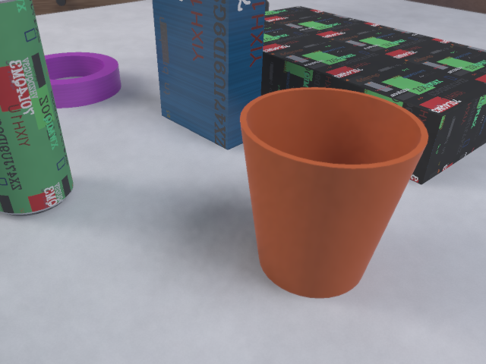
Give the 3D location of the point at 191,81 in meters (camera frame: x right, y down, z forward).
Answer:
(-0.043, -0.083, 0.359)

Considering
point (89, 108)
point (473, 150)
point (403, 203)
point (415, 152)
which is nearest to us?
point (415, 152)

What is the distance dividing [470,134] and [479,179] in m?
0.038

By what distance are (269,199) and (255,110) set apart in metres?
0.051

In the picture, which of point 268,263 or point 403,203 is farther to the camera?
point 403,203

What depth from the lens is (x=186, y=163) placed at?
0.341 meters

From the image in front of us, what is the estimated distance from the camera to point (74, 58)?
48.5cm

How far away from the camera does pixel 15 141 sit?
0.249m

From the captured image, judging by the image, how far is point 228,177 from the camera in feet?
1.065

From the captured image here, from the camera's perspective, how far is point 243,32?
31.7cm

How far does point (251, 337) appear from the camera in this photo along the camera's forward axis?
0.679 ft

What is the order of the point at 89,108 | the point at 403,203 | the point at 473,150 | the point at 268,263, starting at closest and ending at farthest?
the point at 268,263
the point at 403,203
the point at 473,150
the point at 89,108

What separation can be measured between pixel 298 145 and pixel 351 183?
8.1 centimetres

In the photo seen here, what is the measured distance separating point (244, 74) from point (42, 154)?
15.8 centimetres

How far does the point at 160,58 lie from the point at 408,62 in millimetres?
220

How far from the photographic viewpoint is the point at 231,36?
31.0 cm

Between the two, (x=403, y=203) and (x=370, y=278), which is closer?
(x=370, y=278)

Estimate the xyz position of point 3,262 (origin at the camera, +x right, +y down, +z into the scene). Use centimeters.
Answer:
(-13.5, 4.6, 24.4)

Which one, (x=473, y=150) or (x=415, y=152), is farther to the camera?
(x=473, y=150)

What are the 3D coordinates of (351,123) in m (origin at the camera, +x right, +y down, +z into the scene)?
(0.061, -0.032, 0.242)

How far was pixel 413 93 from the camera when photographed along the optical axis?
1.060ft

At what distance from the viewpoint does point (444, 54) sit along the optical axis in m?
0.409

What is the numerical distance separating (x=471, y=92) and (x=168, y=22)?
0.243m
